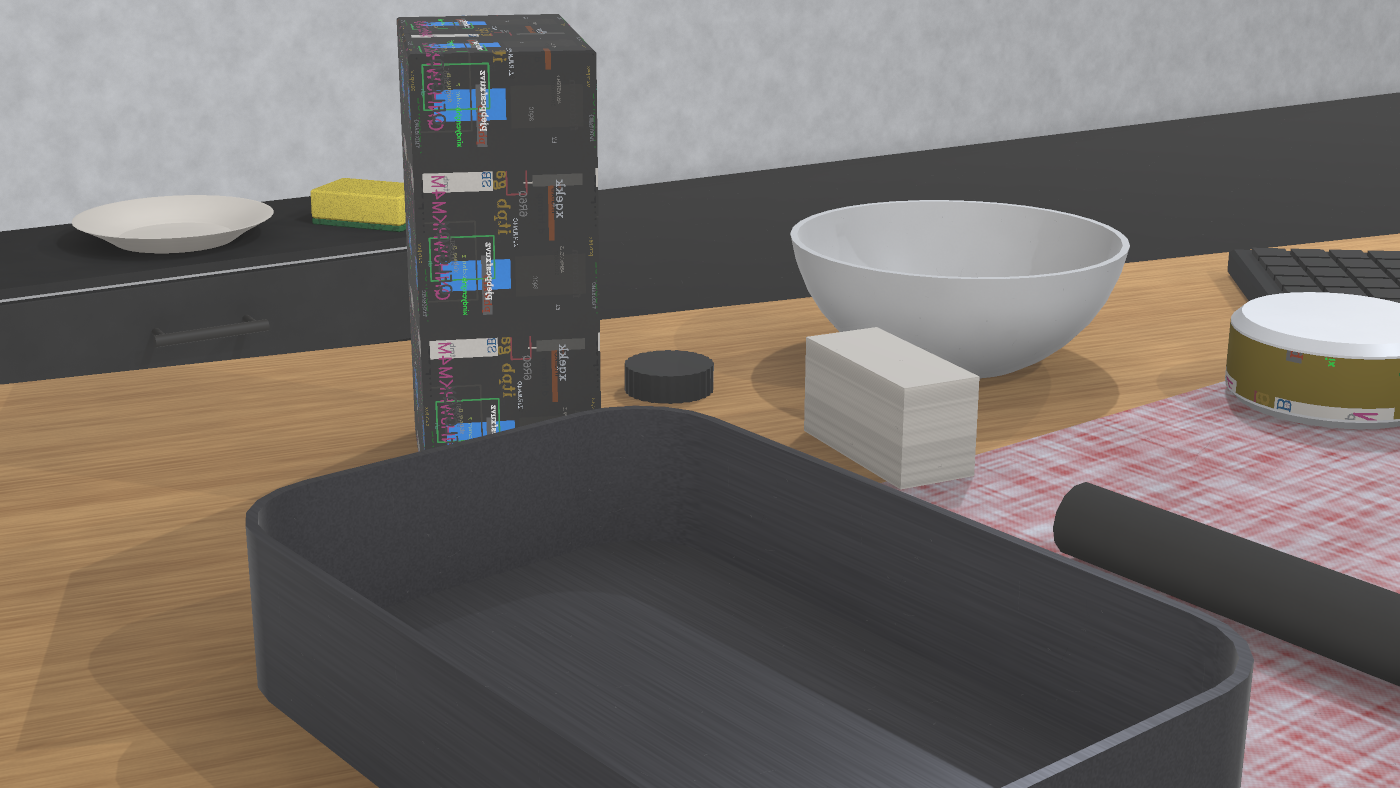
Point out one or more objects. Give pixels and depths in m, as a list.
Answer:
- block [891,406]: 0.680 m
- bowl [961,245]: 0.887 m

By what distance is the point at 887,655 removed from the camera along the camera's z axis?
548 millimetres

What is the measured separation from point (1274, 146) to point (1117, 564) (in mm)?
4749

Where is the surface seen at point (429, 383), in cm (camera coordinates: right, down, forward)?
(-9.1, -0.4, 63.5)

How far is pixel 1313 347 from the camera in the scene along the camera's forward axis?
74.0 centimetres

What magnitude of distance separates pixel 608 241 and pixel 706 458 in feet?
11.289

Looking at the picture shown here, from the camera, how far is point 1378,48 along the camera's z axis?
5.835 m

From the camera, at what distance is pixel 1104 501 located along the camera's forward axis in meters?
0.605

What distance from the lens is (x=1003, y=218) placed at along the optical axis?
0.882m

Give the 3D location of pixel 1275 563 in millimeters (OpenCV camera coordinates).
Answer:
(169, 50, 558)

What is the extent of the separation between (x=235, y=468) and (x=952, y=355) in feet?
0.953

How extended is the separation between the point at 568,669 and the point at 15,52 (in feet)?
11.602

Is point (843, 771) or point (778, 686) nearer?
point (843, 771)

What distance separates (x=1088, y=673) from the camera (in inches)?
19.59

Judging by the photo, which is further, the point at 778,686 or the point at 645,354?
the point at 645,354

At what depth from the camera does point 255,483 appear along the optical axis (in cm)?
68.7

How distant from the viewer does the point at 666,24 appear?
176.86 inches

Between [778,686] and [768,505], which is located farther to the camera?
[768,505]
